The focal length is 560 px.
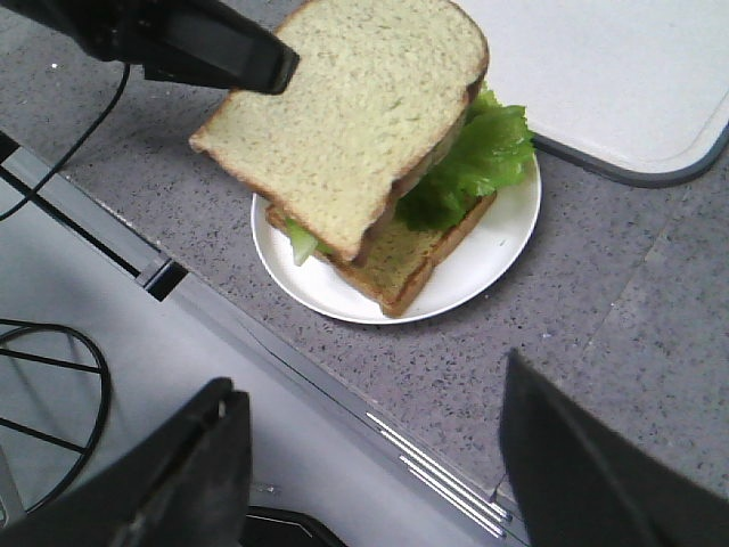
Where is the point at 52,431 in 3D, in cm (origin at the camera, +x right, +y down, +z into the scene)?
(-71.5, 39.7, 131.5)

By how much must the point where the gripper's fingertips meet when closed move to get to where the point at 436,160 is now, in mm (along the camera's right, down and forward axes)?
(35, -82, 161)

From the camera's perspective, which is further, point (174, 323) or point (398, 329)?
point (174, 323)

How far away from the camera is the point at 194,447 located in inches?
3.40

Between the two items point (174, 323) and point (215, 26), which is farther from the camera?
point (174, 323)

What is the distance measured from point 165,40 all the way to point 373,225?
137 mm

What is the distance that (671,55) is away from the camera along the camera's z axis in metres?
0.381

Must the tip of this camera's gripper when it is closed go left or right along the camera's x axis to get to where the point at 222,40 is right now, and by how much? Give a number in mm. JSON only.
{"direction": "left", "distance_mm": 70}

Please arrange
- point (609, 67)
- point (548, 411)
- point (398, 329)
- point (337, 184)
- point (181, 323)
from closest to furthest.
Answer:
1. point (548, 411)
2. point (337, 184)
3. point (398, 329)
4. point (609, 67)
5. point (181, 323)

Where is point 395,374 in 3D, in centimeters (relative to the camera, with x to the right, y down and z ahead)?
(2.0, 6.4, 31.5)

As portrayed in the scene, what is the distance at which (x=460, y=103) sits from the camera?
0.862ft

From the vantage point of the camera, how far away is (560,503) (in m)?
0.086

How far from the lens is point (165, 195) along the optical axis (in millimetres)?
416

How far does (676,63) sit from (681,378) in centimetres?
21.7

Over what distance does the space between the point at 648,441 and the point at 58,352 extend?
1454mm

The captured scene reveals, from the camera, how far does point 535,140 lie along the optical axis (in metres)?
0.370

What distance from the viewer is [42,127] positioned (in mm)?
481

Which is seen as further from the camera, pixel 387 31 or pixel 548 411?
pixel 387 31

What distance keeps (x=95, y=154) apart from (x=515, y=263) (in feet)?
1.109

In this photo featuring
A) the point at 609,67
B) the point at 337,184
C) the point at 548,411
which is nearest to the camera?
the point at 548,411

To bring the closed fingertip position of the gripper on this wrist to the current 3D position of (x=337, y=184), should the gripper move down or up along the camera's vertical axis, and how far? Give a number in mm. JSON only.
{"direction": "up", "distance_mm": 68}

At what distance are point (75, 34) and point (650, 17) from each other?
371 mm

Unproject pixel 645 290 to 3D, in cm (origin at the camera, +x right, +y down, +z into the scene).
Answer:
(15.7, 1.6, 31.2)

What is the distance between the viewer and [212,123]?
0.284 metres

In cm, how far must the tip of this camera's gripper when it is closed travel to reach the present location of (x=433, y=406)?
19.5

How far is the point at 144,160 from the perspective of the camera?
43.9 cm

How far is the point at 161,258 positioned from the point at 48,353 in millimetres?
1221
